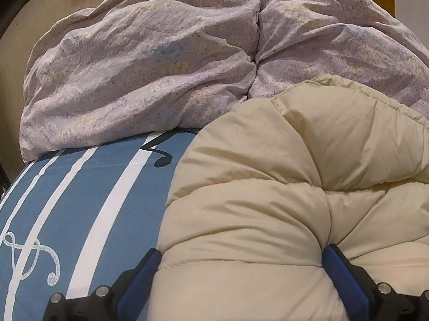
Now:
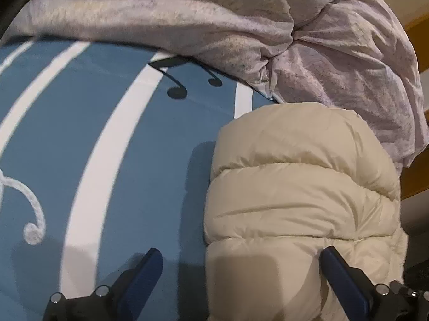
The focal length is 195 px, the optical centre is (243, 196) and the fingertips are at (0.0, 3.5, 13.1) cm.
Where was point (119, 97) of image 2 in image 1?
[116, 180]
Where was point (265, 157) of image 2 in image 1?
[192, 184]
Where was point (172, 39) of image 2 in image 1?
[154, 121]
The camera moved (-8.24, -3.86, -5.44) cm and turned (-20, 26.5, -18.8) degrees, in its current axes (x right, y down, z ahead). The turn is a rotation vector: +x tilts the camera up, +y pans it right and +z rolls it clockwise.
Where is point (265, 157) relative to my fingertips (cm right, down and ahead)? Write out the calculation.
Same point in image 1: (192, 184)
Lens distortion: small
Without the rotation = (192, 184) rotated by (20, -26.5, 18.8) degrees = (83, 53)
Shift in x = 83 - 265 = -182 px
Pixels from centre = 83 - 243 = -160 px
Depth = (focal length · move right - pixels from centre · move ahead) / shift = (195 · (-8.24) - (-160) · (-5.44)) / (-182) = (-1606.8 - 870.4) / (-182) = -2477.2 / (-182) = 13.6 cm
Right of the camera = (x - centre x) · depth / focal length = (265 - 243) · 13.6 / 195 = 1.5 cm
Down from the camera = (y - centre y) · depth / focal length = (157 - 196) · 13.6 / 195 = -2.7 cm
From the fingertips = (right, down, depth) - fingertips = (1.5, -2.7, 13.6) - (0.0, 3.5, 13.1) = (1.5, -6.2, 0.5) cm
Between the fingers? no
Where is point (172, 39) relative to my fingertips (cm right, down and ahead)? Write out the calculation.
Same point in image 1: (154, 121)
Lens distortion: large, but it mostly cancels out here
Without the rotation = (154, 121) rotated by (20, -26.5, 18.8) degrees = (14, -119)
Shift in x = 14 - 172 = -158 px
Pixels from centre = 14 - 243 = -229 px
Depth = (focal length · move right - pixels from centre · move ahead) / shift = (195 · (-8.24) - (-229) · (-5.44)) / (-158) = (-1606.8 - 1245.76) / (-158) = -2852.56 / (-158) = 18.1 cm
Right of the camera ≈ -9.4 cm
Down from the camera ≈ -20.9 cm
From the fingertips = (right, down, depth) - fingertips = (-9.4, -20.9, 18.1) - (0.0, 3.5, 13.1) = (-9.4, -24.4, 5.0) cm
Between the fingers? no
